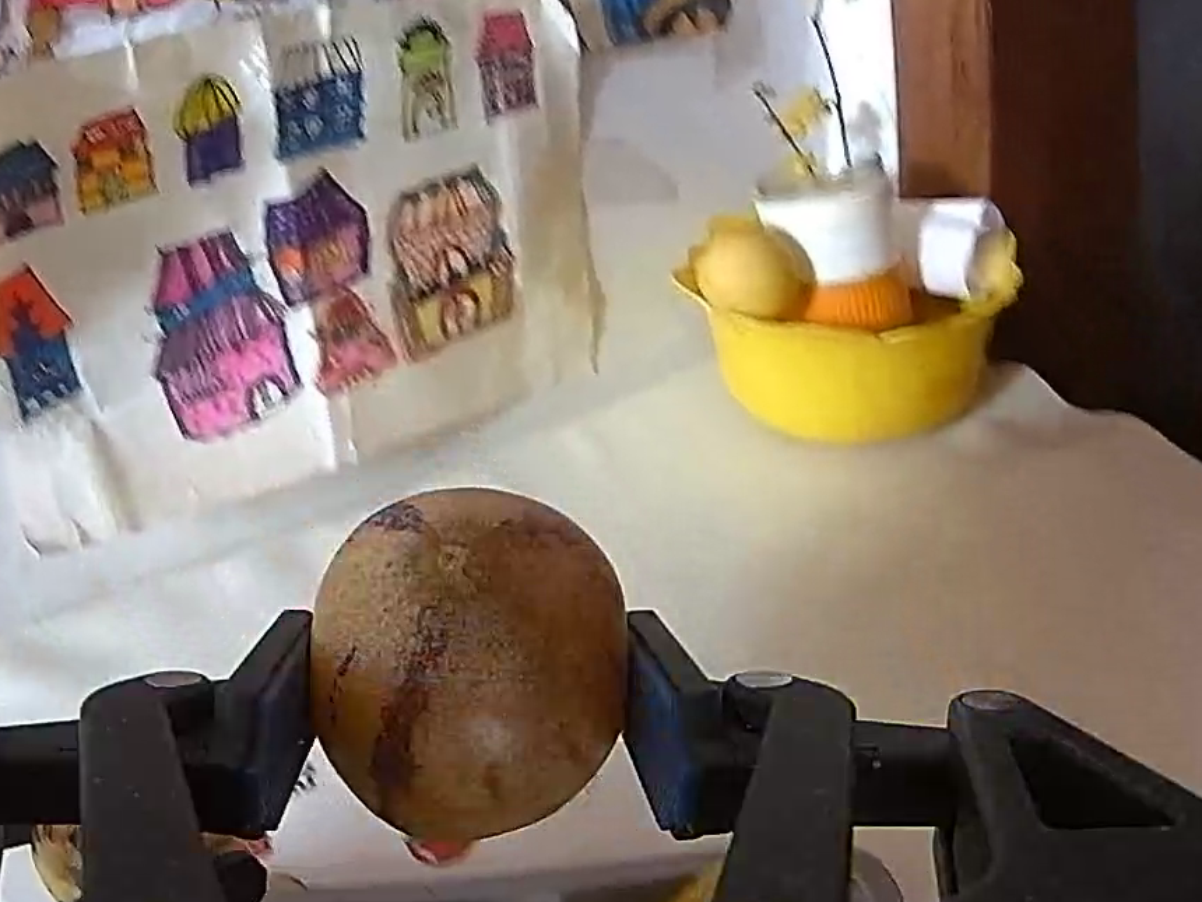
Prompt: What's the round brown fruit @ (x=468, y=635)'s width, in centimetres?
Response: around 3.7 cm

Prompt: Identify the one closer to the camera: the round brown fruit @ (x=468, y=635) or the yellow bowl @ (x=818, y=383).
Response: the round brown fruit

